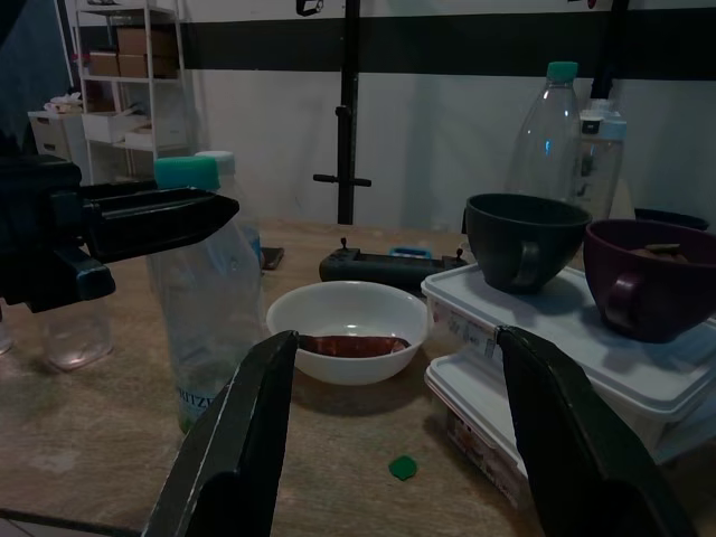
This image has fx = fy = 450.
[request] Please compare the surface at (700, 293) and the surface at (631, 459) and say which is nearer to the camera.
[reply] The surface at (631, 459) is closest.
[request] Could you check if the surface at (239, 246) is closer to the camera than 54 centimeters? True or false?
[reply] True.
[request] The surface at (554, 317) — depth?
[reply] I'd say 33.5 centimeters.
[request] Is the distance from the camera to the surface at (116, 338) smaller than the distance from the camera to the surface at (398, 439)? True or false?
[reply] False.
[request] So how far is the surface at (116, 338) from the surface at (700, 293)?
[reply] Looks like 50.1 centimeters.
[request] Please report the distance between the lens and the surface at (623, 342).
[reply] That's 30.3 centimeters.
